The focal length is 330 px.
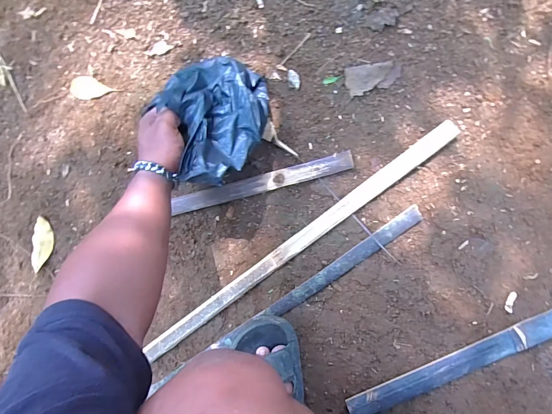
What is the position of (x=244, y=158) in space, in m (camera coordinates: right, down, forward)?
(-0.044, -0.067, 0.453)

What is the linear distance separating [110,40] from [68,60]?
91 millimetres

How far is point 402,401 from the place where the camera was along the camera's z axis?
0.520m

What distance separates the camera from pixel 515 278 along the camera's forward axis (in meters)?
0.504

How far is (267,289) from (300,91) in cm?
33.3

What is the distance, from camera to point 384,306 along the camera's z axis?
524mm

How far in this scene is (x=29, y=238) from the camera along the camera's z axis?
619 millimetres

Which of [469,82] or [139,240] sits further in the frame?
[469,82]

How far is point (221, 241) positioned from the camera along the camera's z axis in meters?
0.565

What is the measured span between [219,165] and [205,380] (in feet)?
0.878

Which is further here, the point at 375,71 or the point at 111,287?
the point at 375,71

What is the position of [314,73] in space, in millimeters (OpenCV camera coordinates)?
(62, -218, 537)

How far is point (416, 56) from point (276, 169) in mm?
280

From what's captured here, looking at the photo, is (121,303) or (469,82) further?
(469,82)

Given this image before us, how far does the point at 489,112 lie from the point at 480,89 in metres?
0.037

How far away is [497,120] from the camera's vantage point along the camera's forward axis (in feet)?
1.638

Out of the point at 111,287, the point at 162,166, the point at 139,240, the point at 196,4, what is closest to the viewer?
the point at 111,287

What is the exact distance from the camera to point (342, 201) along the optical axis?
20.54 inches

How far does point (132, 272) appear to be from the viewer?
0.314 metres

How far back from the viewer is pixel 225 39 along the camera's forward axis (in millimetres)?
553

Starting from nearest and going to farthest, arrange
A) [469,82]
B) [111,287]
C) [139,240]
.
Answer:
1. [111,287]
2. [139,240]
3. [469,82]

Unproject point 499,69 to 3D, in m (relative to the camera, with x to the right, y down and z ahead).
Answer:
(0.338, -0.209, 0.496)

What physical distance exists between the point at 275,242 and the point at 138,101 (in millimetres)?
350
